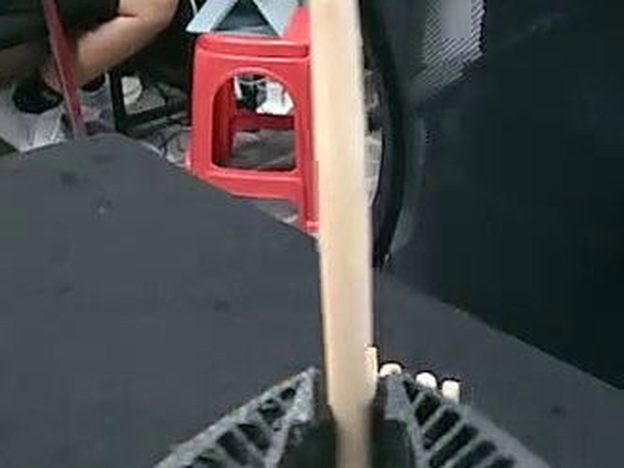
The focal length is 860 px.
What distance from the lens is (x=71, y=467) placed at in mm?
422

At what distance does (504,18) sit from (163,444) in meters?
0.370

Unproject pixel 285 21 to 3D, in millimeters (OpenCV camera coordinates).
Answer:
(-47, -377, 1559)

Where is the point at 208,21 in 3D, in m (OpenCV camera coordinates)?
(-0.177, -0.368, 1.537)

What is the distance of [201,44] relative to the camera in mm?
1507

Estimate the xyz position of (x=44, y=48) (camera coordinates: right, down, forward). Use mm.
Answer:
(-475, -331, 1616)

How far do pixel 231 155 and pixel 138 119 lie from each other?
0.250m

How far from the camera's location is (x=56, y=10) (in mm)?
1511

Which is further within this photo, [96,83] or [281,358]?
[96,83]

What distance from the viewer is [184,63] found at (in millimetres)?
1791

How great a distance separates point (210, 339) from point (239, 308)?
0.029m

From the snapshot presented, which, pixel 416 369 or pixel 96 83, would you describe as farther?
pixel 96 83

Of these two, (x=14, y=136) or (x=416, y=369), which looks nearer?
(x=416, y=369)

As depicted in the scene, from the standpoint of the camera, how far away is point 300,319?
50.1 centimetres

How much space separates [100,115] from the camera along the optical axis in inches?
70.36

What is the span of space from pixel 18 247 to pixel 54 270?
36 mm

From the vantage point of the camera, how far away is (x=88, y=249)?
0.560m

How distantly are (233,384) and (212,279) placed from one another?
0.297 ft

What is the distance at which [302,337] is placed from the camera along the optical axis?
1.605 feet

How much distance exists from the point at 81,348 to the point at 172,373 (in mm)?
56

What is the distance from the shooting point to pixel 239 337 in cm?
49.1
